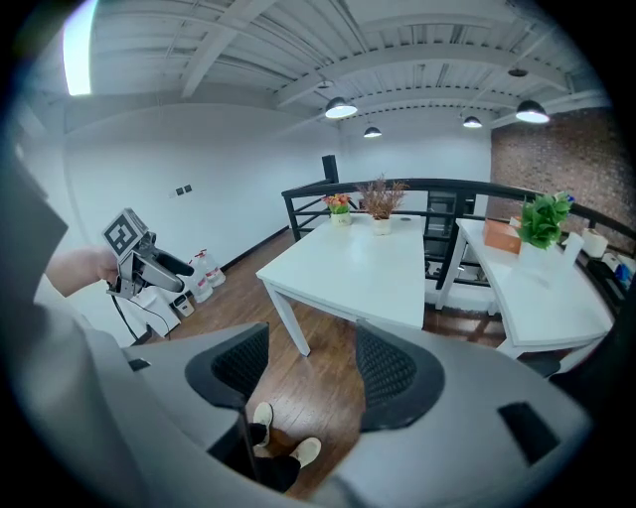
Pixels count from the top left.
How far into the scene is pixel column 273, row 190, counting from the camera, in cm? It's 309.3 cm away.
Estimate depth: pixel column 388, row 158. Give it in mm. Looks like 4275 mm.
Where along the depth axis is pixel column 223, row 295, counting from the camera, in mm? I'd say 1785 mm.
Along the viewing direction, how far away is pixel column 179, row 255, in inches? Maybe 68.3 in.
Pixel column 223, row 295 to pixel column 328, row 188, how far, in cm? Just about 186.1 cm.
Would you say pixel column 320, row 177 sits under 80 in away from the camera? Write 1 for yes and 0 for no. 0
